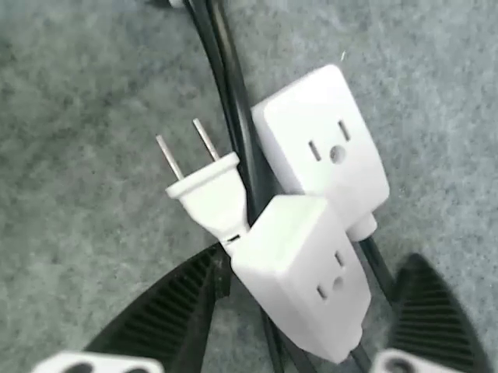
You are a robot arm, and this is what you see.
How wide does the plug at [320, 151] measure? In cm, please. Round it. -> 3 centimetres.
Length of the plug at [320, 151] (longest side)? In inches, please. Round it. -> 2 inches.
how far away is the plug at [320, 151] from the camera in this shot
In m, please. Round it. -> 0.11 metres.
